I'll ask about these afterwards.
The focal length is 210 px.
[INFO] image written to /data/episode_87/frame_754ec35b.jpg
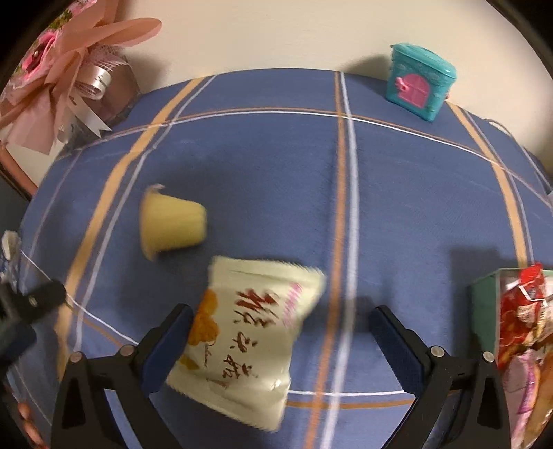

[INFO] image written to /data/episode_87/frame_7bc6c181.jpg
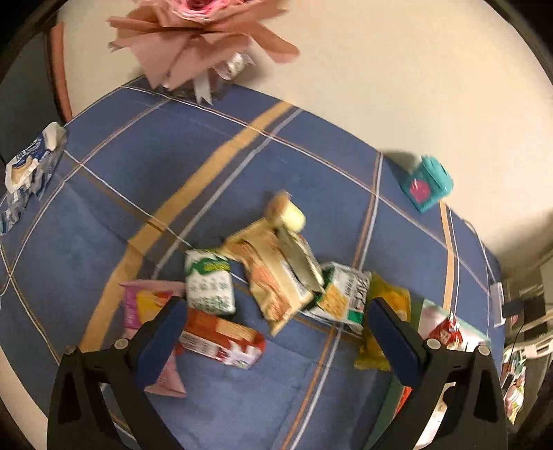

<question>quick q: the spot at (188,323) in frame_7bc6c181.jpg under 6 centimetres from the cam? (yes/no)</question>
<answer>no</answer>
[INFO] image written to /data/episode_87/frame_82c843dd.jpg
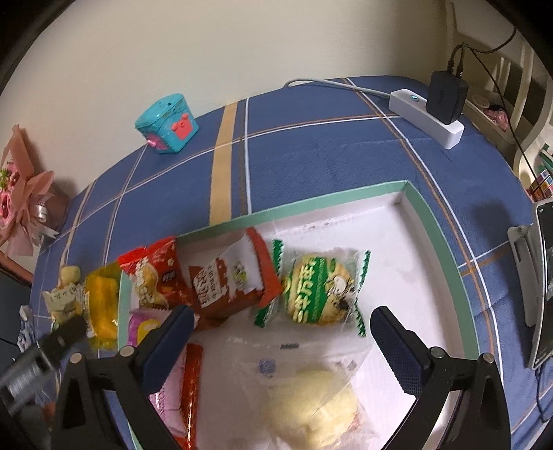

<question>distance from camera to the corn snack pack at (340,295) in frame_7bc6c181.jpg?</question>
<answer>Maybe 20.3 centimetres.</answer>
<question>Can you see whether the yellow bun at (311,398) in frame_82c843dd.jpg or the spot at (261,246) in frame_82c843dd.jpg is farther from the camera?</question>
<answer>That's the spot at (261,246) in frame_82c843dd.jpg.</answer>
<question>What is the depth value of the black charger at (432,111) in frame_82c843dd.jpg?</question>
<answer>Looks like 18.1 centimetres.</answer>
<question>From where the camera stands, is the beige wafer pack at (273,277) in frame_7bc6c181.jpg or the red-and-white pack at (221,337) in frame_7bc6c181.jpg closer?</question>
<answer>Looks like the red-and-white pack.</answer>
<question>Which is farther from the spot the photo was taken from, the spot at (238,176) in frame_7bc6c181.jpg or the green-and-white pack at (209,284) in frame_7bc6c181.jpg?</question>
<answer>The spot at (238,176) in frame_7bc6c181.jpg lies farther out.</answer>
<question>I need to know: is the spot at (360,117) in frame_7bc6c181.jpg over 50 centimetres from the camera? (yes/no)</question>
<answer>no</answer>
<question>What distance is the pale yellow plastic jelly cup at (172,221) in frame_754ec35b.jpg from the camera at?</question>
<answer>Its depth is about 11.1 centimetres.</answer>
